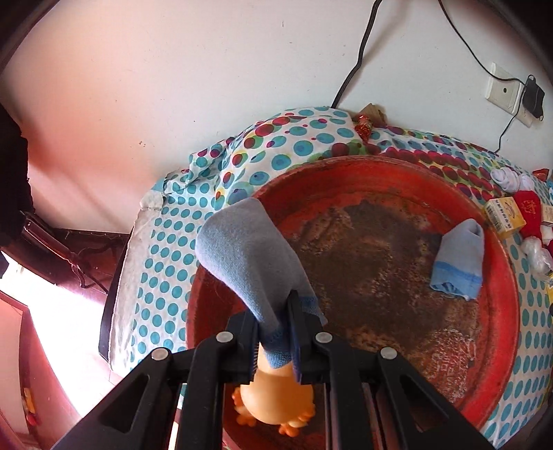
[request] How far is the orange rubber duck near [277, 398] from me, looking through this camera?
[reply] 10.8 centimetres
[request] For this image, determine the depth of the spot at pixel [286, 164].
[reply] 24.6 centimetres
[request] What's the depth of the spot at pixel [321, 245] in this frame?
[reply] 20.4 centimetres
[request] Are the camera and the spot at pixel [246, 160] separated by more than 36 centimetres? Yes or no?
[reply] no
